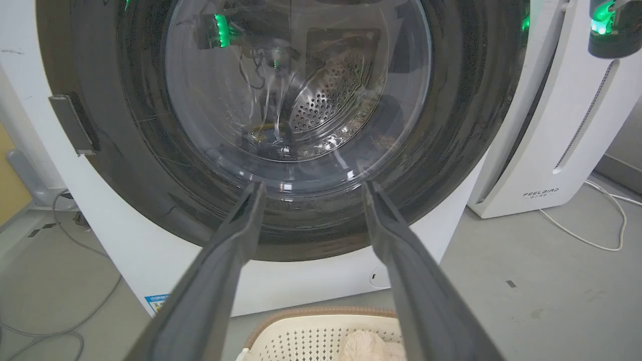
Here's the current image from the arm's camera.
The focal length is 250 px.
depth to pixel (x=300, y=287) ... 49 centimetres.
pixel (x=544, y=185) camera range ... 73 centimetres.
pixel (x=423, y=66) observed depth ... 30 centimetres.
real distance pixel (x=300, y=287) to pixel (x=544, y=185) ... 80 centimetres.
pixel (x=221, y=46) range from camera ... 27 centimetres.
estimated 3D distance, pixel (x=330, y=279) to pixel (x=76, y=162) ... 44 centimetres.
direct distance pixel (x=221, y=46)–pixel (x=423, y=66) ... 24 centimetres.
